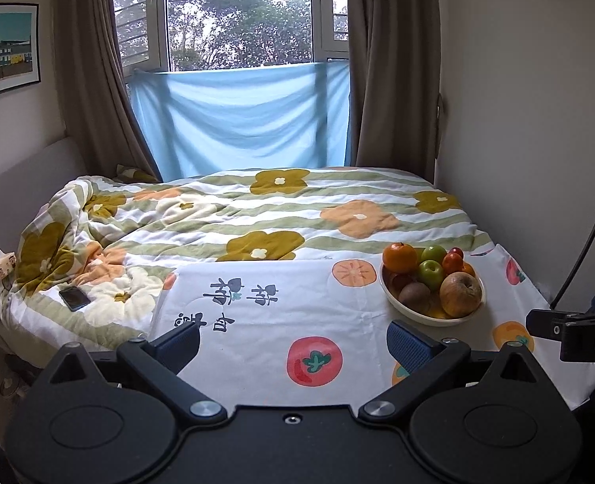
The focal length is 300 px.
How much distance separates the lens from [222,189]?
1336 millimetres

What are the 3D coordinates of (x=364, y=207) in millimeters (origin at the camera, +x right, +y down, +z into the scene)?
(266, -136, 1151)

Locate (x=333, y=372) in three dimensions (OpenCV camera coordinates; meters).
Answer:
(0.048, 0.172, 0.363)

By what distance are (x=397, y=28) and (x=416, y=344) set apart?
168.4cm

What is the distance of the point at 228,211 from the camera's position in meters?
1.184

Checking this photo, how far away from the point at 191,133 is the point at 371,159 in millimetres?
1076

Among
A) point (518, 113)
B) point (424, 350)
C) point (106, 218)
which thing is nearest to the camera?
point (424, 350)

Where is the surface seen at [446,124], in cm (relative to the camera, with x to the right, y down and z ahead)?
(81.5, -65.4, 138.2)

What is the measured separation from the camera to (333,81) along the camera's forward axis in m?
1.539

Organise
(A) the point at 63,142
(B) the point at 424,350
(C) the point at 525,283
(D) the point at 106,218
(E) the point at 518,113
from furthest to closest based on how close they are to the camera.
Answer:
1. (A) the point at 63,142
2. (D) the point at 106,218
3. (E) the point at 518,113
4. (C) the point at 525,283
5. (B) the point at 424,350

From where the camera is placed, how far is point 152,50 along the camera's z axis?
131.5 cm

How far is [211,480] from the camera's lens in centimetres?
3.8

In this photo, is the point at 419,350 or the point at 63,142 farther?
the point at 63,142

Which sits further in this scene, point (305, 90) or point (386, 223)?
point (305, 90)

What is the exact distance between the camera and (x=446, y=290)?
40.9 cm

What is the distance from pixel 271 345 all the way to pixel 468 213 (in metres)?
1.300

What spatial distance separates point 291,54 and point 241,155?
2.261ft

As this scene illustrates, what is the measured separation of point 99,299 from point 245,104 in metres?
1.316

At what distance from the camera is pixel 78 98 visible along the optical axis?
1.236 meters

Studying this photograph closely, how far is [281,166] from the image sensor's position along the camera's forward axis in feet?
5.817

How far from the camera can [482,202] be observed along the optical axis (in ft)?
3.861

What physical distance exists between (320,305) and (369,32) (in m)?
1.470
